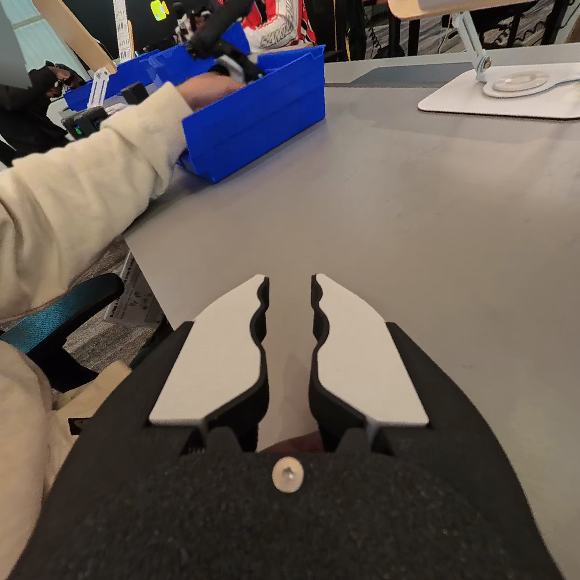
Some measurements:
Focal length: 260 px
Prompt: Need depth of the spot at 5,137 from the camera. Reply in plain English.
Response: It's roughly 165.0 centimeters from the lens.

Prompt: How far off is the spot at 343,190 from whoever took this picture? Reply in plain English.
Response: Around 33.2 centimeters.

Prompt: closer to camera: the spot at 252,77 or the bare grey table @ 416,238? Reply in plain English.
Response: Should be the bare grey table @ 416,238.

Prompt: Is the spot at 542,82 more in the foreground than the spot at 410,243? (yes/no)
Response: No.

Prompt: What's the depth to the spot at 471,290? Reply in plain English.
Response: It's roughly 19.6 centimeters from the lens.

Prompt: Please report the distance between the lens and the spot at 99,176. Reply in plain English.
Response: It's roughly 36.3 centimeters from the lens.

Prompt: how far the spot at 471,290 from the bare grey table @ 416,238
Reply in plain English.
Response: I'd say 7.2 centimeters.

